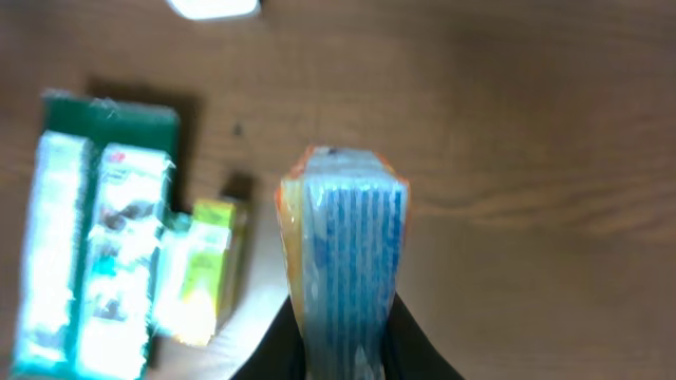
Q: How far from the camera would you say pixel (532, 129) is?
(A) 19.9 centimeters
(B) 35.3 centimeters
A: (B)
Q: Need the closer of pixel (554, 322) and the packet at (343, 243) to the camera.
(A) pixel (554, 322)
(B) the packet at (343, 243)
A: (B)
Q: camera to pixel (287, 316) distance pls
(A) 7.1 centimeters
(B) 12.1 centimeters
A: (A)
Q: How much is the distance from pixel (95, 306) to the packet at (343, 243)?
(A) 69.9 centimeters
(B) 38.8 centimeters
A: (B)
